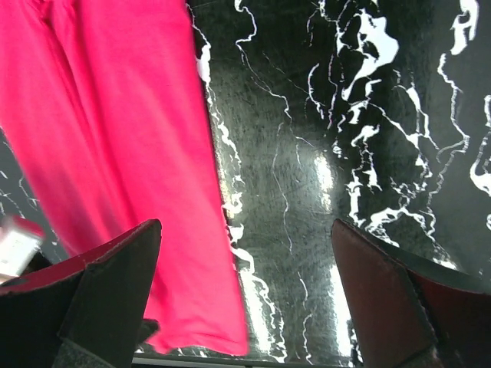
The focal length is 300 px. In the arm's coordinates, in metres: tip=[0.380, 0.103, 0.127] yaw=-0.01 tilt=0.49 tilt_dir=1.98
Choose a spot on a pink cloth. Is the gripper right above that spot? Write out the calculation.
Pink cloth: at (104, 116)
Where the gripper would land: (276, 153)
Offset right in the picture ≈ -0.150 m
Offset up in the picture ≈ 0.028 m
Picture right, in the arm's axes = (cos(yaw), sin(yaw)) = (cos(-0.01), sin(-0.01)) = (1.000, -0.010)
Picture up, in the arm's axes = (-sin(yaw), cos(yaw)) = (0.010, 1.000)
Move = offset right × picture right + offset up × picture up = -0.150 × (1.000, -0.010) + 0.028 × (0.010, 1.000) = (-0.150, 0.030) m
Target = tip + move = (0.380, 0.103) + (-0.150, 0.030) = (0.230, 0.133) m
Length of the move = √((-0.150)² + 0.030²) = 0.153 m
Lined up (within 0.02 m)? 0.153 ≥ 0.02, so no
